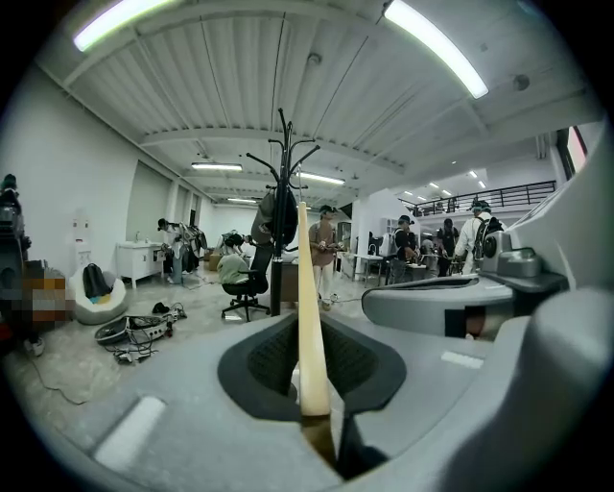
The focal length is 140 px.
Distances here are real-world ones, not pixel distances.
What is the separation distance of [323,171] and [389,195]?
103.83 inches

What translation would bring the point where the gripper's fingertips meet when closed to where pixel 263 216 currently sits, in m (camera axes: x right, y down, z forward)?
(-0.234, -0.199, 0.618)

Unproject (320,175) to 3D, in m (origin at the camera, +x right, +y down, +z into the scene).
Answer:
(0.335, -1.647, 3.242)

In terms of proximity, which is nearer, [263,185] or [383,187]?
[383,187]

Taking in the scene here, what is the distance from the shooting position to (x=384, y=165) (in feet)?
8.756

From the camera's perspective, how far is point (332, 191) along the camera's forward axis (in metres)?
4.631

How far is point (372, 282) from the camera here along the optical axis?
376.4 cm

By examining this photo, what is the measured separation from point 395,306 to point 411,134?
291.6 centimetres

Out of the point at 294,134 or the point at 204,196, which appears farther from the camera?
the point at 204,196

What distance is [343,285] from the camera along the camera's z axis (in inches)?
140.66

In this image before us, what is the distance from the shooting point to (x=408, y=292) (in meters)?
0.082

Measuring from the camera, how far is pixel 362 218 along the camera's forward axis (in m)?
4.386

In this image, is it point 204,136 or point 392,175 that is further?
point 392,175

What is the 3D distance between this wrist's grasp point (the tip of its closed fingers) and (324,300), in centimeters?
246.2

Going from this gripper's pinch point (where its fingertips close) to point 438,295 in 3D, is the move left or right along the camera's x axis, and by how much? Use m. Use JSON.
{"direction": "right", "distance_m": 0.067}

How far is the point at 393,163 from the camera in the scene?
2724 mm

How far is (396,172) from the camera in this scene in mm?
2773

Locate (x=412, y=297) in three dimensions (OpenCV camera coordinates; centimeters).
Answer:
(6.5, 3.3, 7.5)

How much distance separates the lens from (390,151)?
2.328 metres

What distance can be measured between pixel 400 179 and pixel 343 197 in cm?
201.1

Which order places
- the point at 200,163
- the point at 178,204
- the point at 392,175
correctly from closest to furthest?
the point at 200,163, the point at 392,175, the point at 178,204

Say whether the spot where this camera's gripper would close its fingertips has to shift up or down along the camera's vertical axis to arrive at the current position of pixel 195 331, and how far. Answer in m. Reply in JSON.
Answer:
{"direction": "down", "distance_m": 0.936}

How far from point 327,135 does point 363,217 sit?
281.5cm

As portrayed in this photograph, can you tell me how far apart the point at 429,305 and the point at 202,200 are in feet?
20.289

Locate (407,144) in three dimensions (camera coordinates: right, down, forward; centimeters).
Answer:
(182.7, -182.2, 201.5)

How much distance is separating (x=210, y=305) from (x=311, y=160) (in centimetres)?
350.9

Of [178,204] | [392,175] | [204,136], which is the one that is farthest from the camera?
[178,204]
